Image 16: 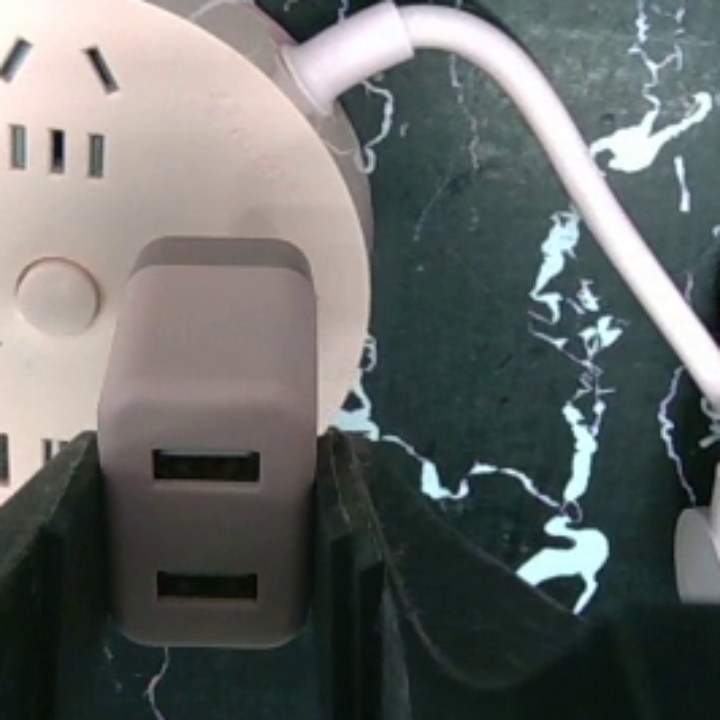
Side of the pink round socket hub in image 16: left.
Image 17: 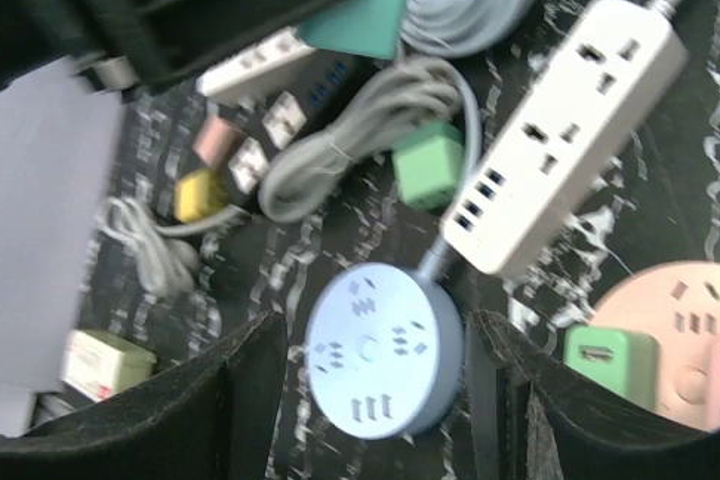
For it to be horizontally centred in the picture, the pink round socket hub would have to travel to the left.
